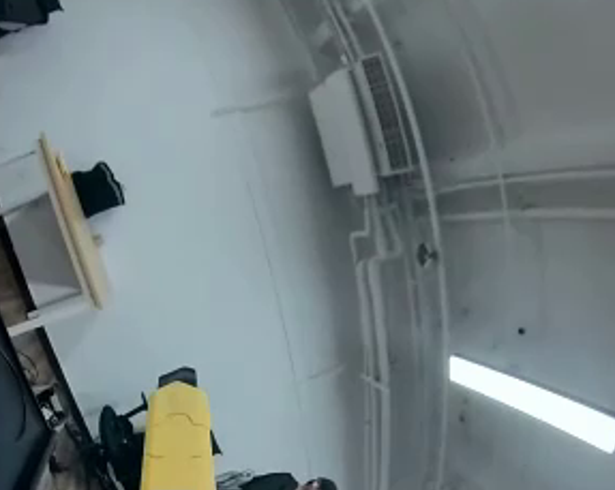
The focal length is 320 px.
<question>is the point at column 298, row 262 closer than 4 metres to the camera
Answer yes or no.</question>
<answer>yes</answer>
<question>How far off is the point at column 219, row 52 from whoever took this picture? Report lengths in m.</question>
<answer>2.8 metres</answer>
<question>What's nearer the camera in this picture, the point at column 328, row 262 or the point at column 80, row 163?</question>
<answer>the point at column 80, row 163</answer>
